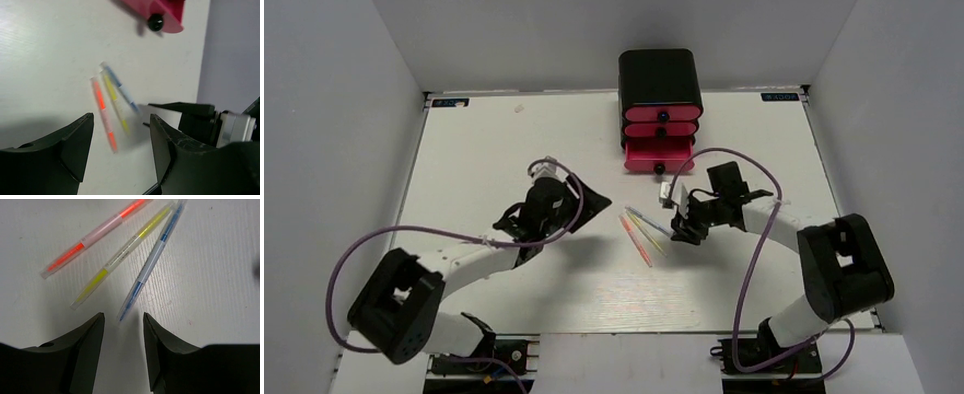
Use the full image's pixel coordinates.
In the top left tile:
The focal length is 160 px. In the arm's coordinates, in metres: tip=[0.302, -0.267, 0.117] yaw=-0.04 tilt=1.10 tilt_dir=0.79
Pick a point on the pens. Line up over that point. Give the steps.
Pens: at (116, 104)
Where the gripper would land: (62, 104)
Error right in the image ≈ 0.102 m
Error up in the image ≈ -0.016 m
Image right, in the arm's axes = (cos(yaw), sin(yaw)) = (cos(-0.04), sin(-0.04)) = (0.999, -0.040)
Image up, in the arm's axes = (-sin(yaw), cos(yaw)) = (0.040, 0.999)
Move = error right × image right + error up × image up = 0.102 × (0.999, -0.040) + (-0.016) × (0.040, 0.999) = (0.101, -0.020) m
Goal = tip + move = (0.302, -0.267) + (0.101, -0.020) = (0.403, -0.287) m
Distance to move = √(0.101² + (-0.020)²) = 0.103 m
Lined up before the move (within 0.02 m)? 0.103 ≥ 0.02, so no
